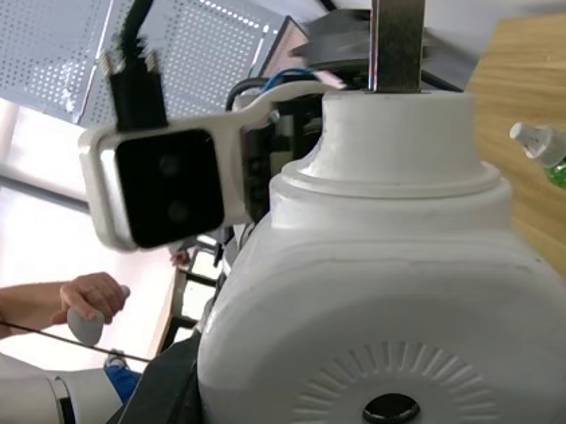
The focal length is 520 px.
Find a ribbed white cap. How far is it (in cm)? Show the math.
Location: (545, 144)
Edges: (511, 128), (565, 155)
Span in the image = sqrt((565 - 511)^2 + (155 - 128)^2) = 60 px
True span: about 4.6 cm
Depth = focal length * true span / span in the image = 520 * 4.6 / 60 = 39.9 cm
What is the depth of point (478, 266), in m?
0.066
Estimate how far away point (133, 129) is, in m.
0.185
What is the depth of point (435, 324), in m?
0.068
